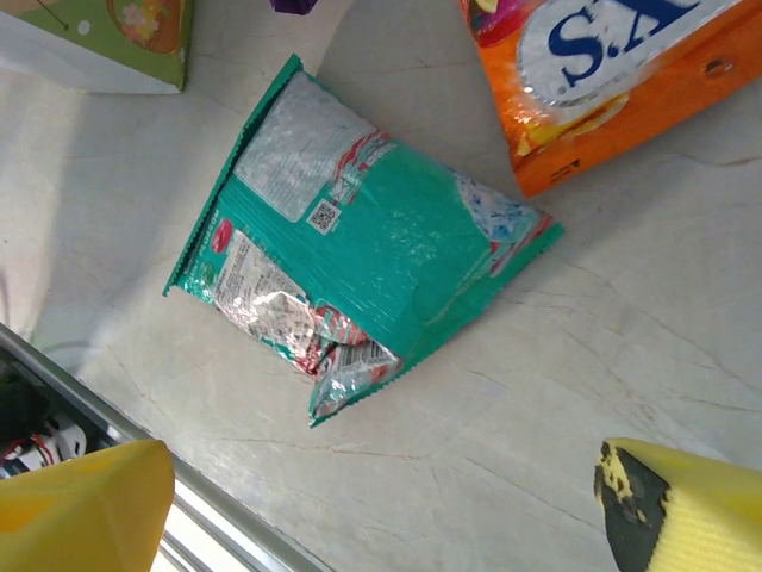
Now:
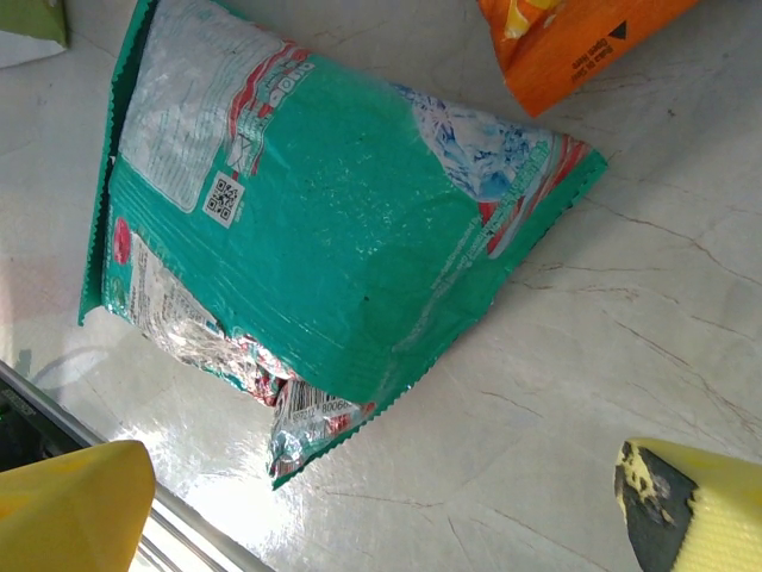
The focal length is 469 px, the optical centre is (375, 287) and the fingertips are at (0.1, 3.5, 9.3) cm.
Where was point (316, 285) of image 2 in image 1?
[385, 276]
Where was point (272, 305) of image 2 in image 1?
[352, 286]
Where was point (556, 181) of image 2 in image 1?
[534, 236]
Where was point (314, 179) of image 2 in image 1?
[392, 212]
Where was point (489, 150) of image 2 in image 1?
[499, 212]
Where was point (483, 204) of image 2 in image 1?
[493, 242]
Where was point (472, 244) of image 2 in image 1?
[482, 265]
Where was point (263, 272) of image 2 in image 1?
[349, 264]
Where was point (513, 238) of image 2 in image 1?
[506, 266]
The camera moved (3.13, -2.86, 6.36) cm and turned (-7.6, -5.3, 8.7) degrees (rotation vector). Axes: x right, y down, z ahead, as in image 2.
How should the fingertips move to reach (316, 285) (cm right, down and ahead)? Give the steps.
In image 1: (385, 276)
Lens distortion: small
With the camera's turn undone = (385, 276) rotated by (7.6, 5.3, -8.7) degrees = (422, 208)
Parallax in x = 422 - 316 = 106 px
Pixels from centre = 422 - 375 = 47 px
Depth = (focal length · move right - pixels from centre · move ahead) / parallax = (469 · 3.13 - 47 · 6.36) / 106 = (1467.97 - 298.92) / 106 = 1169.05 / 106 = 11.0 cm
Right of the camera = (x - centre x) · depth / focal length = (316 - 375) · 11.0 / 469 = -1.4 cm
Down from the camera = (y - centre y) · depth / focal length = (285 - 287) · 11.0 / 469 = 0.0 cm
Offset = (right, down, depth) - fingertips = (-1.4, 0.0, 11.0) - (0.1, 3.5, 9.3) = (-1.5, -3.5, 1.7) cm
Is that point where the fingertips would close? no
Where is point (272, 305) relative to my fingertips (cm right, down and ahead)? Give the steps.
In image 1: (352, 286)
Lens distortion: small
With the camera's turn undone = (352, 286) rotated by (7.6, 5.3, -8.7) degrees = (391, 224)
Parallax in x = 391 - 272 = 119 px
Pixels from centre = 391 - 375 = 16 px
Depth = (focal length · move right - pixels from centre · move ahead) / parallax = (469 · 3.13 - 16 · 6.36) / 119 = (1467.97 - 101.76) / 119 = 1366.21 / 119 = 11.5 cm
Right of the camera = (x - centre x) · depth / focal length = (272 - 375) · 11.5 / 469 = -2.5 cm
Down from the camera = (y - centre y) · depth / focal length = (305 - 287) · 11.5 / 469 = 0.4 cm
Offset = (right, down, depth) - fingertips = (-2.5, 0.4, 11.5) - (0.1, 3.5, 9.3) = (-2.6, -3.1, 2.2) cm
Is that point where the fingertips would close? no
